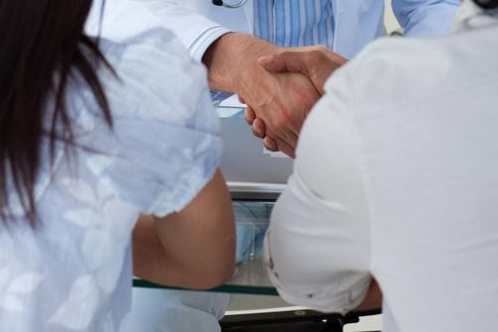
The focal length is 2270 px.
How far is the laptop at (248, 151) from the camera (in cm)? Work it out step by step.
Endpoints: (237, 101), (246, 201)
True size ≈ 9.6 cm
Size in pixels = √((246 - 237)² + (201 - 101)²) = 100 px
Distance = focal length · true size / size in pixels = 2270 · 9.6 / 100 = 217.9 cm
